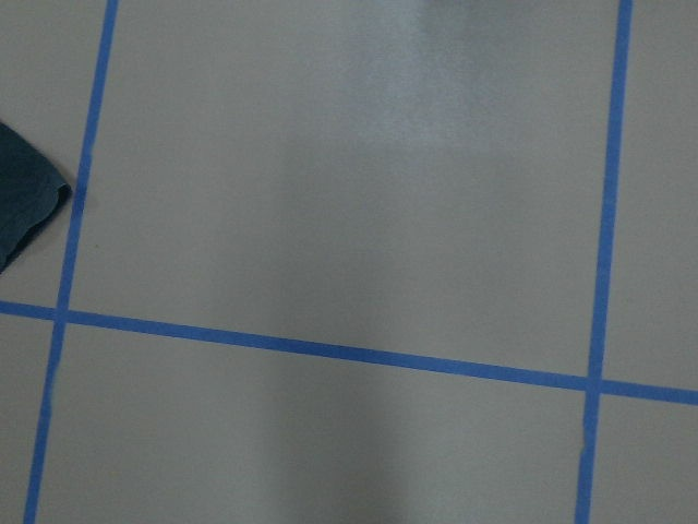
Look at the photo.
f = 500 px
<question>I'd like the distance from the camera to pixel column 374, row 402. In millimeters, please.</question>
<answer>Roughly 367 millimeters from the viewpoint.</answer>
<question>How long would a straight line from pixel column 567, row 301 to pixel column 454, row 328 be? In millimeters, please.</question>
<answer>About 82 millimeters.</answer>
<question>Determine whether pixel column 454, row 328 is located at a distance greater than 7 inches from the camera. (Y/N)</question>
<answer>Y.</answer>
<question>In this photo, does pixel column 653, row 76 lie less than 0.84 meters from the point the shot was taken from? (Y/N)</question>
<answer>Y.</answer>
